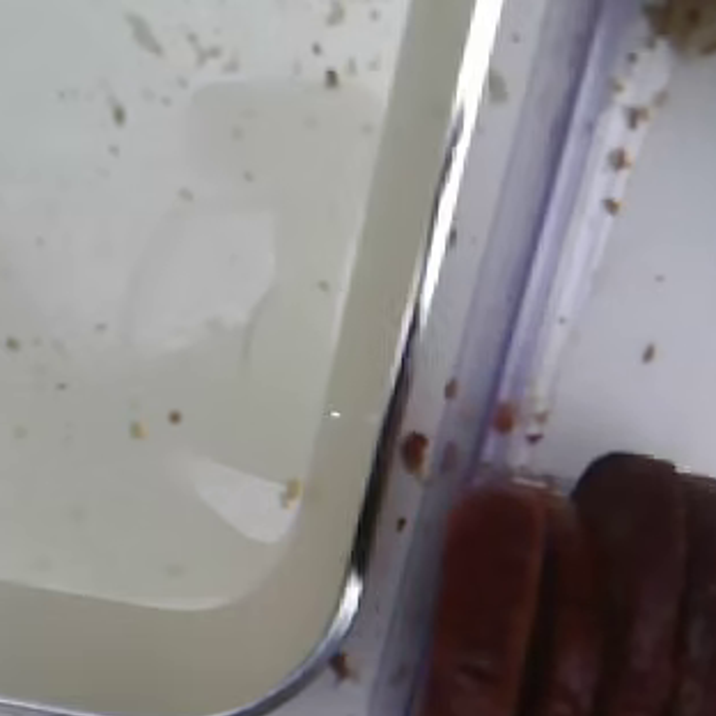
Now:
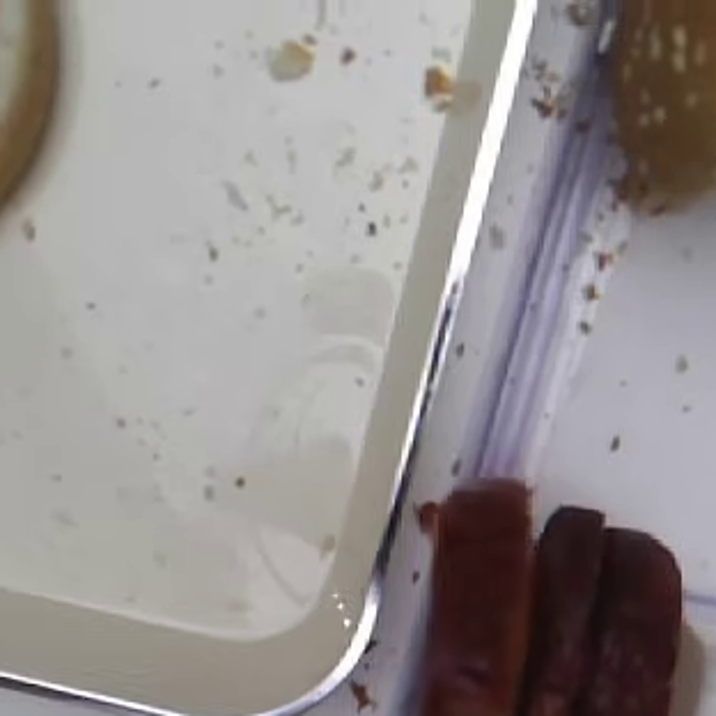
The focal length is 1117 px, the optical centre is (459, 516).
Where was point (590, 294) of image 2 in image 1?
[619, 161]
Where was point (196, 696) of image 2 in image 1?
[136, 691]
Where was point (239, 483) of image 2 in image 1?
[174, 417]
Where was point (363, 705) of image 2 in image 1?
[342, 679]
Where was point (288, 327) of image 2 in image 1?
[226, 212]
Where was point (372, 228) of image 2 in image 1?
[332, 76]
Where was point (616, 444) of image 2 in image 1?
[650, 353]
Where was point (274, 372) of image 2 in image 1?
[211, 274]
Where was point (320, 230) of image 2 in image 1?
[262, 80]
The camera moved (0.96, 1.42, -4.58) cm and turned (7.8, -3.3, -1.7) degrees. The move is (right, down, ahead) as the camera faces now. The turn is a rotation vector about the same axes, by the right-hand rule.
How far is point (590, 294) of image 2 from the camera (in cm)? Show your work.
Match in image 1: (619, 161)
Lens distortion: small
Corrected for the turn = (619, 161) rotated by (-7.8, 3.3, 1.7) degrees = (687, 325)
Disparity in x = 687 − 590 = 97 px
Pixels from centre = 687 − 459 = 228 px
Depth = (focal length × move right − pixels from centre × move ahead) / disparity = (1117 × 0.96 − 228 × (-4.58)) / 97 = (1072.32 − (-1044.24)) / 97 = 2116.56 / 97 = 21.8 cm
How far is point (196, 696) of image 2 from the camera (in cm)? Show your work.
Match in image 1: (136, 691)
Lens distortion: small
Corrected for the turn = (136, 691) rotated by (-7.8, 3.3, 1.7) degrees = (189, 838)
Disparity in y = 838 − 696 = 142 px
Pixels from centre = 838 − 516 = 322 px
Depth = (focal length × move down − pixels from centre × move ahead) / disparity = (1117 × 1.42 − 322 × (-4.58)) / 142 = (1586.14 − (-1474.76)) / 142 = 3060.9 / 142 = 21.6 cm
